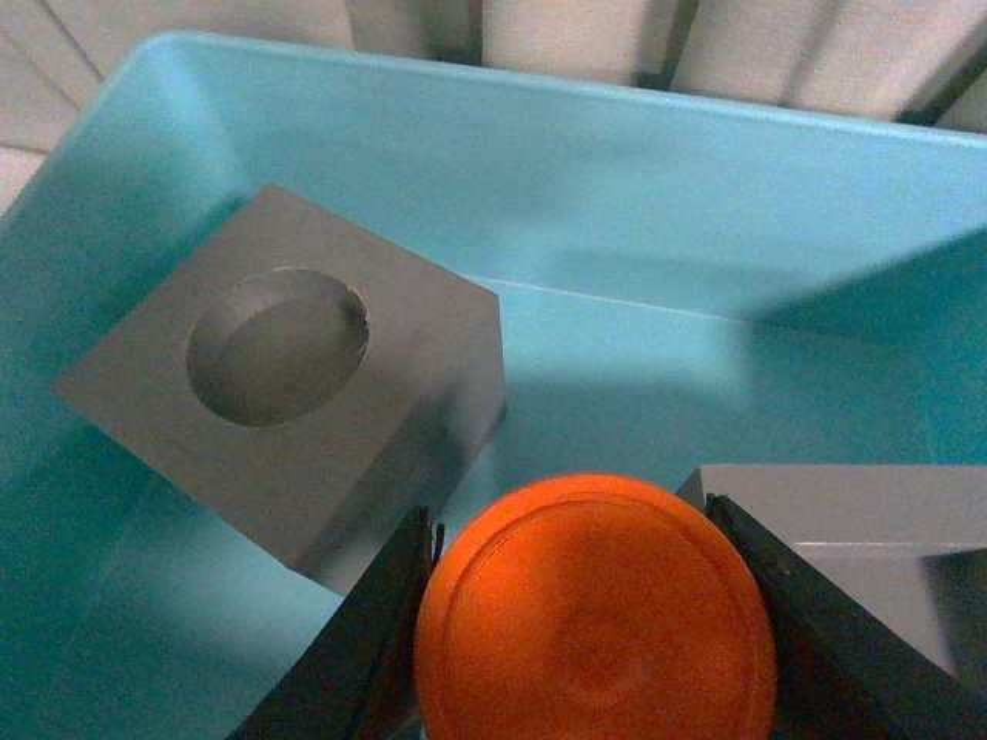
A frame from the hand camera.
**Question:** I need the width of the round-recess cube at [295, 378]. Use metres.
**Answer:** roughly 0.117 m

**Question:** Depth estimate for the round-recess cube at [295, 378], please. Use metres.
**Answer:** roughly 0.176 m

